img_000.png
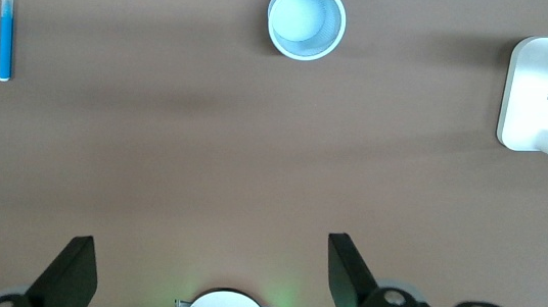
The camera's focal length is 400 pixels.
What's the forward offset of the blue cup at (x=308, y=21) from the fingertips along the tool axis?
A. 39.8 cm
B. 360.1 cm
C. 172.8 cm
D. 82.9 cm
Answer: A.
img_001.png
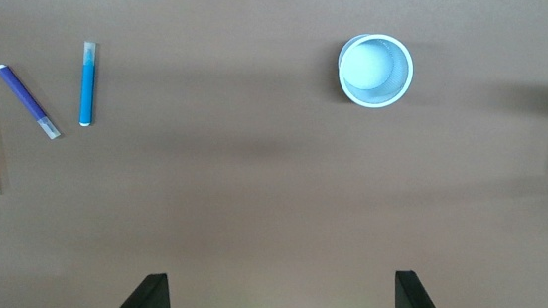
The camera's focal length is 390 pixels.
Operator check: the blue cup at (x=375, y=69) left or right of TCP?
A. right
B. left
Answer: A.
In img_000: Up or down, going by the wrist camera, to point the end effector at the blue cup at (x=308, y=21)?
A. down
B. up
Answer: B.
